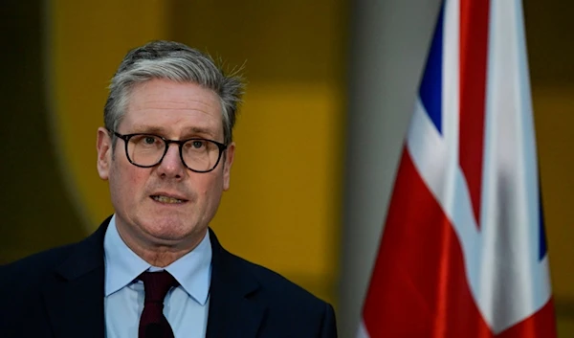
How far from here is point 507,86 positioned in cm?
541

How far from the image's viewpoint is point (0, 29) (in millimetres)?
8273

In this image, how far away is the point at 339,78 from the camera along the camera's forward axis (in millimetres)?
8016

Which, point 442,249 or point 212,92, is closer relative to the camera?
point 212,92

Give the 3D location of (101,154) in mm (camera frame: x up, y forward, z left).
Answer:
(29, 4480, 375)

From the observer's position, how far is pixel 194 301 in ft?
14.6

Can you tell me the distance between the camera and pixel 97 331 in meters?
4.19

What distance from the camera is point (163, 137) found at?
4262mm

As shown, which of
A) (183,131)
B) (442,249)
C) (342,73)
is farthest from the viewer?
(342,73)

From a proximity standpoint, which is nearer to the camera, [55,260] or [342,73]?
[55,260]

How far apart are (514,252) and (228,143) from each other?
3.75 ft

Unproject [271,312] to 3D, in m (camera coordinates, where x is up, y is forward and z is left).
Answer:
(-0.29, 4.52, 0.03)

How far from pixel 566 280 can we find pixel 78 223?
5.91 ft

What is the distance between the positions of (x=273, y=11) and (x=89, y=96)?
75cm

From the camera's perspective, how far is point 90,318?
4.22 m

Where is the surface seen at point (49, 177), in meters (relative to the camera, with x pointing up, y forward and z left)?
(-0.03, 8.22, 0.88)

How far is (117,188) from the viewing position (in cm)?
430

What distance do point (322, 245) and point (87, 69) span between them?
109 centimetres

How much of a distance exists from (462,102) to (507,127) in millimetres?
135

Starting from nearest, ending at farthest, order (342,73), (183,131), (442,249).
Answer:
1. (183,131)
2. (442,249)
3. (342,73)

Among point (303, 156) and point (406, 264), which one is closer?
point (406, 264)

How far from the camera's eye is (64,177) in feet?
26.9

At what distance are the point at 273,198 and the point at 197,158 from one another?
386 cm
